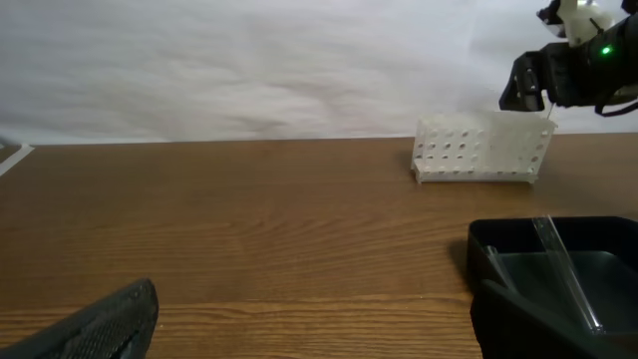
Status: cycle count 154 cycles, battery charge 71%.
Operator: Let me know the depth of the tray seen at (558, 248). I need it in centimetres.
Robot: 34.1
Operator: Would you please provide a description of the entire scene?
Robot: A brown wood-grain surface stretches before a plain white backdrop, and much of it is empty. On the right are a white object with rows of holes and a black open container holding a clear, slender item. Part of a black and white mechanical device with a green light enters at the upper right, and dark gripper fingers appear along the lower edge.
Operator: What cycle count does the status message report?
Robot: The reported cycle count is 154 cycles.
Operator: Tell me: pixel (516, 339) or the rack seen at (482, 151), which is nearer the camera?
Robot: pixel (516, 339)
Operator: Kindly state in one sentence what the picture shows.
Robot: The picture shows a wooden surface bearing a white perforated object and a black container, with black mechanical equipment at the upper right.
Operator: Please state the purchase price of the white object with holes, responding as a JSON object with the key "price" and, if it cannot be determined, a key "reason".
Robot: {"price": null, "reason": "The purchase price cannot be determined from a photograph."}
